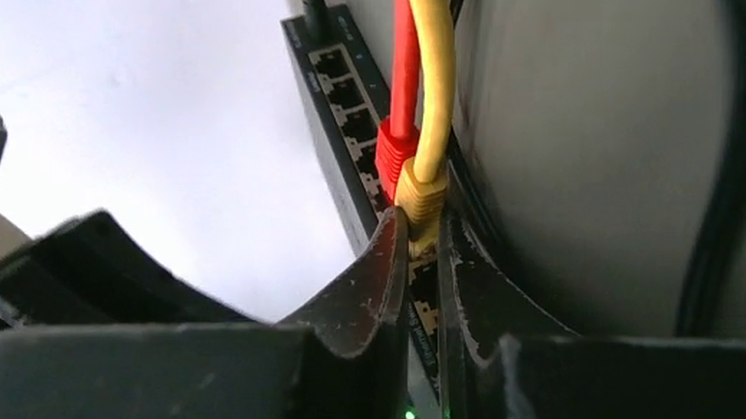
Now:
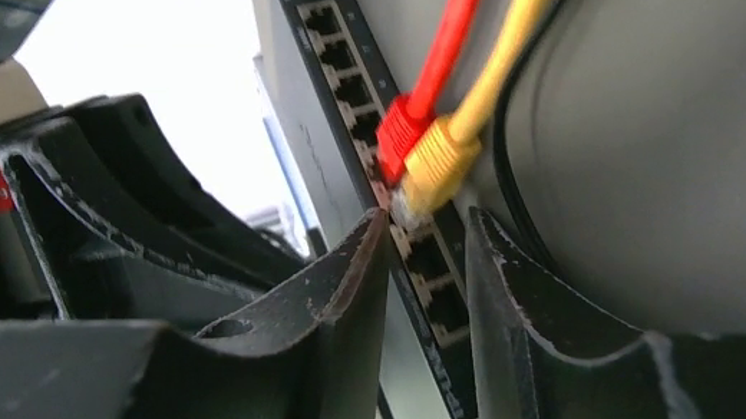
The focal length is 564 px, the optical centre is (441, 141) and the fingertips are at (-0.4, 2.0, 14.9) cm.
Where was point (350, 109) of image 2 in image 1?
[357, 144]
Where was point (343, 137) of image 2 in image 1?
[351, 171]
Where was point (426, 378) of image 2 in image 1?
[432, 405]
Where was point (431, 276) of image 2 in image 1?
[434, 303]
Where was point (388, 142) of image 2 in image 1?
[383, 170]
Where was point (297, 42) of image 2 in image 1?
[308, 85]
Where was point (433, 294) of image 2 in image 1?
[437, 320]
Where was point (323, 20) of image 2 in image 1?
[333, 63]
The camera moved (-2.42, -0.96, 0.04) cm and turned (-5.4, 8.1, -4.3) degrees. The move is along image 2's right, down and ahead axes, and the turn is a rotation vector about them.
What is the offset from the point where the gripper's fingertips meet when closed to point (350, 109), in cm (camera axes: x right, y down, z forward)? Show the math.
In image 1: (357, 144)
Lens distortion: small
Corrected for the turn = (357, 144) rotated by (5.4, -8.1, 4.3) degrees = (275, 80)
Shift in x = 275 − 350 = -75 px
Pixels from centre = 275 − 441 = -166 px
Depth = (focal length × move right − pixels from centre × move ahead) ÷ shift = (564 × (-2.42) − (-166) × 0.04) ÷ (-75) = (-1364.88 − (-6.64)) ÷ (-75) = -1358.24 ÷ (-75) = 18.1 cm
Right of the camera = (x − centre x) × depth ÷ focal length = (350 − 441) × 18.1 ÷ 564 = -2.9 cm
Down from the camera = (y − centre y) × depth ÷ focal length = (109 − 141) × 18.1 ÷ 564 = -1.0 cm
Offset = (right, down, depth) − fingertips = (-2.9, -1.0, 18.1) − (-0.4, 2.0, 14.9) = (-2.5, -3.0, 3.2) cm
Between the fingers? no
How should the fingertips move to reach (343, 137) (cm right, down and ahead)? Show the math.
In image 1: (351, 171)
Lens distortion: small
Corrected for the turn = (351, 171) rotated by (5.4, -8.1, 4.3) degrees = (267, 108)
Shift in x = 267 − 343 = -76 px
Pixels from centre = 267 − 441 = -174 px
Depth = (focal length × move right − pixels from centre × move ahead) ÷ shift = (564 × (-2.42) − (-174) × 0.04) ÷ (-76) = (-1364.88 − (-6.96)) ÷ (-76) = -1357.92 ÷ (-76) = 17.9 cm
Right of the camera = (x − centre x) × depth ÷ focal length = (343 − 441) × 17.9 ÷ 564 = -3.1 cm
Down from the camera = (y − centre y) × depth ÷ focal length = (137 − 141) × 17.9 ÷ 564 = -0.1 cm
Offset = (right, down, depth) − fingertips = (-3.1, -0.1, 17.9) − (-0.4, 2.0, 14.9) = (-2.7, -2.1, 3.0) cm
Between the fingers? no
